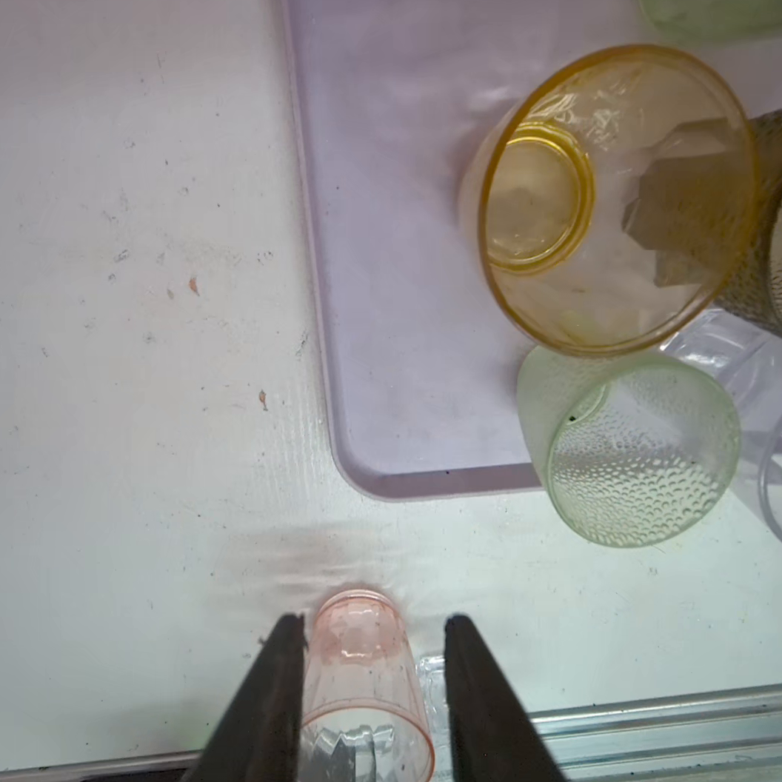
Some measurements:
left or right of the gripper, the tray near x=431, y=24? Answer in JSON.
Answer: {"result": "right"}
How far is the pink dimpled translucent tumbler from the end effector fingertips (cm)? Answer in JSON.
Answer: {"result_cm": 20.5}
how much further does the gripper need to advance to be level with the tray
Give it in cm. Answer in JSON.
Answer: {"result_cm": 18.5}
